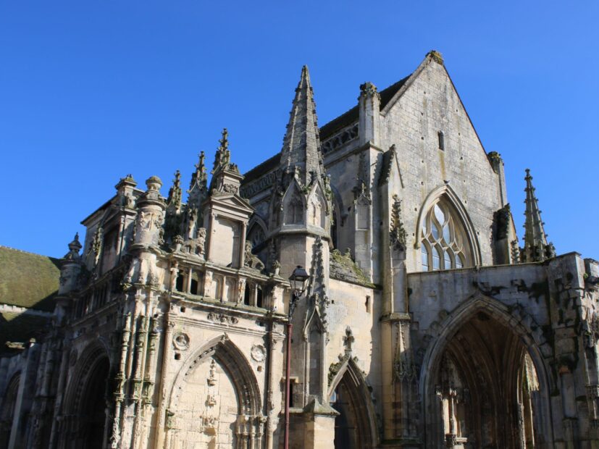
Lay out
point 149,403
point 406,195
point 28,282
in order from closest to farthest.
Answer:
1. point 149,403
2. point 406,195
3. point 28,282

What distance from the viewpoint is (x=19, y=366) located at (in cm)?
1943

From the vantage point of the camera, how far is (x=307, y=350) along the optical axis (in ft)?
48.2

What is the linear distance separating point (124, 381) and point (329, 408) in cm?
456

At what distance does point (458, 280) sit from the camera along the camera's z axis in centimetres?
1782

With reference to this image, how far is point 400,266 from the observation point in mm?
18062

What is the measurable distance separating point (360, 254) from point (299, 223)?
9.00 feet

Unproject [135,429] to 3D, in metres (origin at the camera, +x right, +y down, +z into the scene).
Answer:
(-2.86, 3.57, 11.88)

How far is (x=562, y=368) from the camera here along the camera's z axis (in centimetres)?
1580

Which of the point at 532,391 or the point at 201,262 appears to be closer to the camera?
the point at 201,262

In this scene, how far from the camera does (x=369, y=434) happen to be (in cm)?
1645

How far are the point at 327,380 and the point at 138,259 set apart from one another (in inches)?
196

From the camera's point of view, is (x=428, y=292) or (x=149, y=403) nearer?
(x=149, y=403)

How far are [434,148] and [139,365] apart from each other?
1285cm

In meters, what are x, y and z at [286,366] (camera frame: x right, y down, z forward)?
(-0.27, 2.95, 14.15)

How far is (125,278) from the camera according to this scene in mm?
12964

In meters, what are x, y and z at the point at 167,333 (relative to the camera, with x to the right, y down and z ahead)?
(-2.48, 2.05, 12.79)

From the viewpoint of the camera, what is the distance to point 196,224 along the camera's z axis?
17.8 m

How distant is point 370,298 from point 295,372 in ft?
12.8

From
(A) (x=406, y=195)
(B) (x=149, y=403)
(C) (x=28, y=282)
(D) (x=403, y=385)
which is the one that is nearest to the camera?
(B) (x=149, y=403)

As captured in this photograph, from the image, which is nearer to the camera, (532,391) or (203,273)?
(203,273)

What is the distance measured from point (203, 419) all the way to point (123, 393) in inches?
73.1

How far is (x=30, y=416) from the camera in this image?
1735 centimetres
